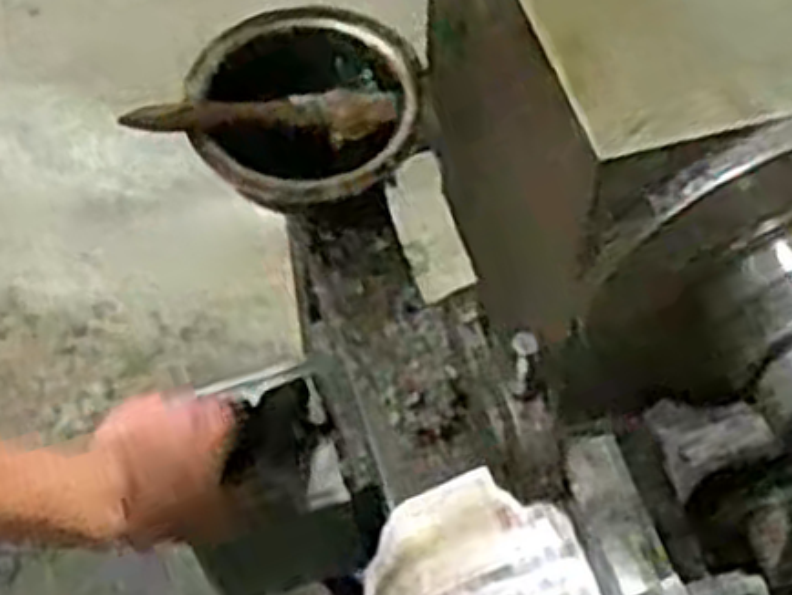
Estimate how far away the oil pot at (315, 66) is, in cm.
75.5
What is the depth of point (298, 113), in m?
0.737
